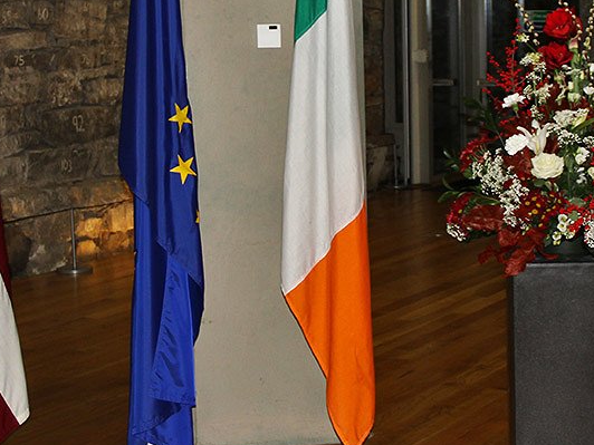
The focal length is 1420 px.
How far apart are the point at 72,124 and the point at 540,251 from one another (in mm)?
5346

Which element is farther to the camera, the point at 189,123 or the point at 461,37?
the point at 461,37

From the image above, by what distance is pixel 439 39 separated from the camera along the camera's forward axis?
13456 millimetres

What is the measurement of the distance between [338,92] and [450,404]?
1.83m

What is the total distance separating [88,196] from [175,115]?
511cm

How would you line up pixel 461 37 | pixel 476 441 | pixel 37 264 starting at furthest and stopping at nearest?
pixel 461 37 > pixel 37 264 > pixel 476 441

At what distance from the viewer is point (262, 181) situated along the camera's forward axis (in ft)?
16.5

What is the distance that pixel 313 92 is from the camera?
4368 millimetres

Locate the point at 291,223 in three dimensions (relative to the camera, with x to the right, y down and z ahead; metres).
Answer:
(-0.02, 0.00, 4.41)

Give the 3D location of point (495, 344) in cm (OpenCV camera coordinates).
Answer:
(94, 58, 679)

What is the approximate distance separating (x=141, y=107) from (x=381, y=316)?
3.39 meters

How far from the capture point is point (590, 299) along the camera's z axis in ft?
14.5

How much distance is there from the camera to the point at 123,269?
29.5 ft

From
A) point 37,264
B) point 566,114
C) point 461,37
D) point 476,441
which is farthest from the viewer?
point 461,37

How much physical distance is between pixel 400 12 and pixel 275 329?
8.27 m

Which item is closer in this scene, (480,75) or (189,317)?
(189,317)

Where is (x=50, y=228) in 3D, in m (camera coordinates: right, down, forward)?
(-1.57, 0.04, 9.01)

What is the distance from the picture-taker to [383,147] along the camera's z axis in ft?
42.3

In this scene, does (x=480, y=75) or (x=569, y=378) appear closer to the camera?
(x=569, y=378)

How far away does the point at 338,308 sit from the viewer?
4406 mm

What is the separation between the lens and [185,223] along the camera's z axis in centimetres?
438

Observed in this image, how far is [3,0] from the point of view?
861 cm

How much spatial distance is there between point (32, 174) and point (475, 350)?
352 cm
